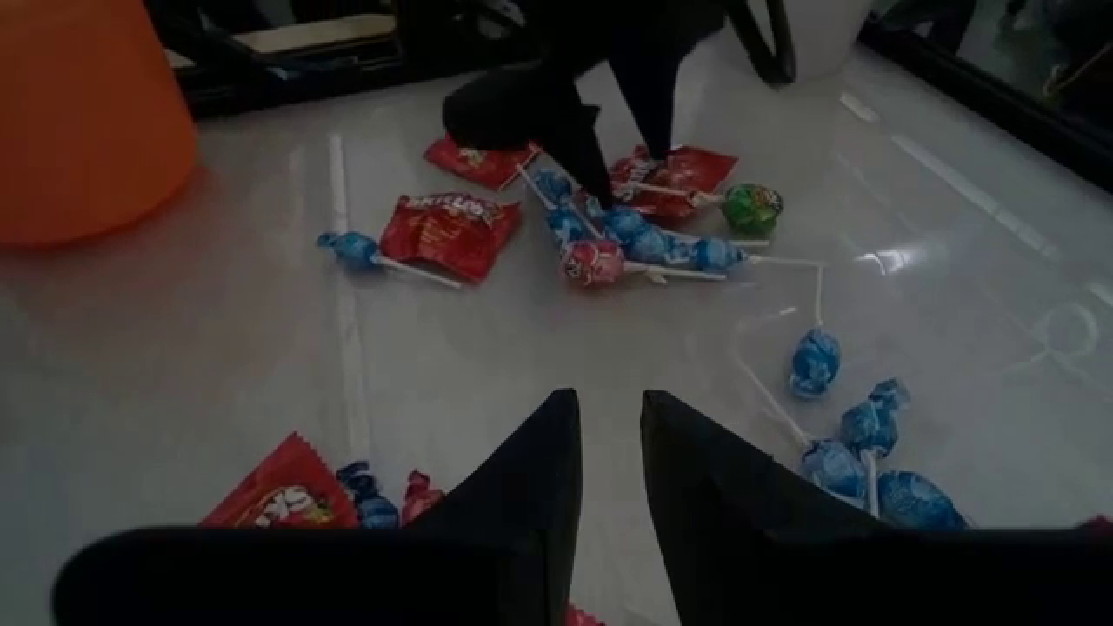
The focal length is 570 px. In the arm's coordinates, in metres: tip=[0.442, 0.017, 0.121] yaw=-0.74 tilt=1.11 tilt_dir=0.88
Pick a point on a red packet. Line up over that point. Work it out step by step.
Red packet: at (484, 166)
Spot straight below the gripper: (620, 607)
Error right in the picture ≈ -0.074 m
Error up in the picture ≈ 0.272 m
Picture right, in the arm's axes = (cos(yaw), sin(yaw)) = (cos(-0.74), sin(-0.74)) = (0.738, -0.674)
Picture up, in the arm's axes = (-sin(yaw), cos(yaw)) = (0.674, 0.738)
Move = error right × picture right + error up × picture up = -0.074 × (0.738, -0.674) + 0.272 × (0.674, 0.738) = (0.129, 0.251) m
Target = tip + move = (0.442, 0.017) + (0.129, 0.251) = (0.571, 0.268) m
Distance to move = √(0.129² + 0.251²) = 0.282 m
Lined up before moving (within 0.02 m)? 0.282 ≥ 0.02, so no
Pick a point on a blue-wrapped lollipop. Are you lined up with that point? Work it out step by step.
Blue-wrapped lollipop: at (917, 506)
Spot straight below the gripper: (620, 607)
Error right in the picture ≈ 0.111 m
Error up in the picture ≈ 0.028 m
Picture right, in the arm's axes = (cos(yaw), sin(yaw)) = (cos(-0.74), sin(-0.74)) = (0.738, -0.674)
Picture up, in the arm's axes = (-sin(yaw), cos(yaw)) = (0.674, 0.738)
Move = error right × picture right + error up × picture up = 0.111 × (0.738, -0.674) + 0.028 × (0.674, 0.738) = (0.101, -0.054) m
Target = tip + move = (0.442, 0.017) + (0.101, -0.054) = (0.543, -0.037) m
Distance to move = √(0.101² + (-0.054)²) = 0.115 m
Lined up (within 0.02 m)? 0.115 ≥ 0.02, so no
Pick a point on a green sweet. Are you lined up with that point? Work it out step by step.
Green sweet: at (752, 209)
Spot straight below the gripper: (620, 607)
Error right in the picture ≈ 0.088 m
Error up in the picture ≈ 0.202 m
Picture right, in the arm's axes = (cos(yaw), sin(yaw)) = (cos(-0.74), sin(-0.74)) = (0.738, -0.674)
Picture up, in the arm's axes = (-sin(yaw), cos(yaw)) = (0.674, 0.738)
Move = error right × picture right + error up × picture up = 0.088 × (0.738, -0.674) + 0.202 × (0.674, 0.738) = (0.201, 0.090) m
Target = tip + move = (0.442, 0.017) + (0.201, 0.090) = (0.643, 0.107) m
Distance to move = √(0.201² + 0.090²) = 0.220 m
Lined up (within 0.02 m)? 0.220 ≥ 0.02, so no
